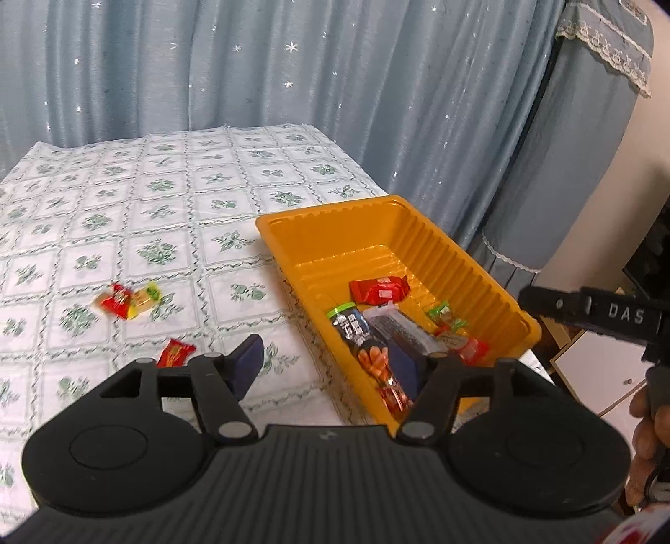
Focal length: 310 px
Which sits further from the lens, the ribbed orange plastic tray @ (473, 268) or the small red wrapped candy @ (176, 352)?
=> the ribbed orange plastic tray
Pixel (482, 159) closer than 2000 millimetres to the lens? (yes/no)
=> yes
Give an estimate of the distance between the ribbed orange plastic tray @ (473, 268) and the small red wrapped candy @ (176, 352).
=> 329 millimetres
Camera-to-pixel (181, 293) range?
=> 323 millimetres
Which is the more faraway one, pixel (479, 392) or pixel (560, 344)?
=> pixel (560, 344)
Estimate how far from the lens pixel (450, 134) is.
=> 1130 millimetres
